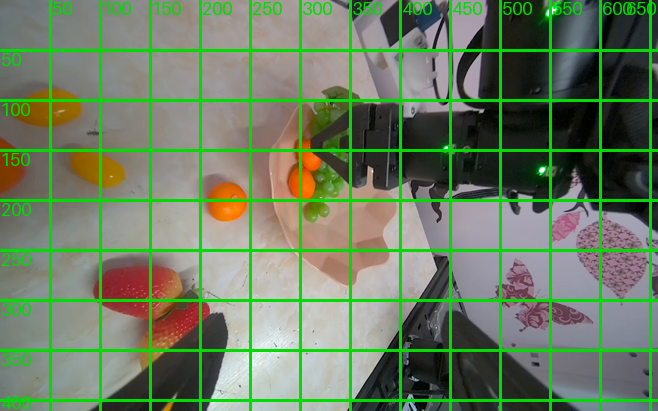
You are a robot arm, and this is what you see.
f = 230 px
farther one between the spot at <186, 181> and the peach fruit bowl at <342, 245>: peach fruit bowl at <342, 245>
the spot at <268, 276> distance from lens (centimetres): 29.5
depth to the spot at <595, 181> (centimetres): 13.9
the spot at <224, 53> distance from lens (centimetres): 32.4
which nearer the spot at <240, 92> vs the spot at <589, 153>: spot at <589, 153>
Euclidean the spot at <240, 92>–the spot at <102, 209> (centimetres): 20.8
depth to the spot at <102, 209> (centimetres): 20.3
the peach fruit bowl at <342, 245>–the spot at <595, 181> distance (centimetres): 28.0
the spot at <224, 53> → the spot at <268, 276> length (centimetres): 29.5
